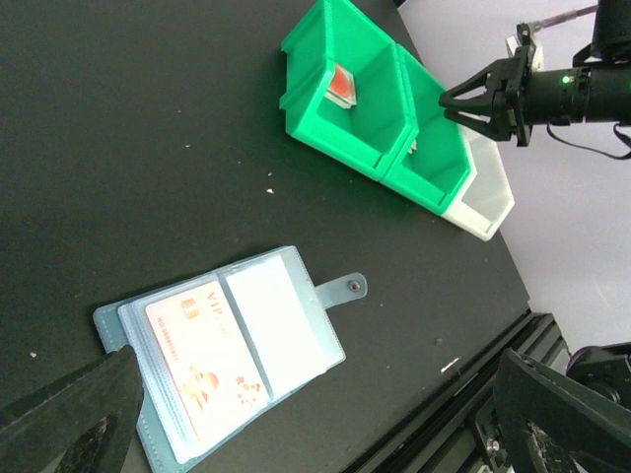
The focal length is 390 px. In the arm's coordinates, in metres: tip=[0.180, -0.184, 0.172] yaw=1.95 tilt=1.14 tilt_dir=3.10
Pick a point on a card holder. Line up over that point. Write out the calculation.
Card holder: pixel (283, 337)
Going straight down, the gripper lands at: (113, 419)
Offset right in the picture ≈ 0.095 m
Offset up in the picture ≈ 0.061 m
Picture right, in the arm's axes = (cos(yaw), sin(yaw)) = (cos(1.95), sin(1.95)) = (-0.370, 0.929)
Picture up, in the arm's axes = (-sin(yaw), cos(yaw)) = (-0.929, -0.370)
Move = offset right × picture right + offset up × picture up = 0.095 × (-0.370, 0.929) + 0.061 × (-0.929, -0.370) = (-0.092, 0.066) m
New position = tip + move = (0.180, -0.184) + (-0.092, 0.066) = (0.088, -0.118) m
Distance to move = √((-0.092)² + 0.066²) = 0.113 m
Already lined up (within 0.02 m)? 0.113 ≥ 0.02, so no
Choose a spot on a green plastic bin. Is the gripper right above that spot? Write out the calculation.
Green plastic bin: pixel (376, 145)
Going straight down, the gripper lands at: (113, 419)
Offset right in the picture ≈ 0.188 m
Offset up in the picture ≈ 0.288 m
Picture right, in the arm's axes = (cos(yaw), sin(yaw)) = (cos(1.95), sin(1.95)) = (-0.370, 0.929)
Picture up, in the arm's axes = (-sin(yaw), cos(yaw)) = (-0.929, -0.370)
Move = offset right × picture right + offset up × picture up = 0.188 × (-0.370, 0.929) + 0.288 × (-0.929, -0.370) = (-0.337, 0.068) m
New position = tip + move = (0.180, -0.184) + (-0.337, 0.068) = (-0.157, -0.116) m
Distance to move = √((-0.337)² + 0.068²) = 0.344 m
Lined up (within 0.02 m)? 0.344 ≥ 0.02, so no
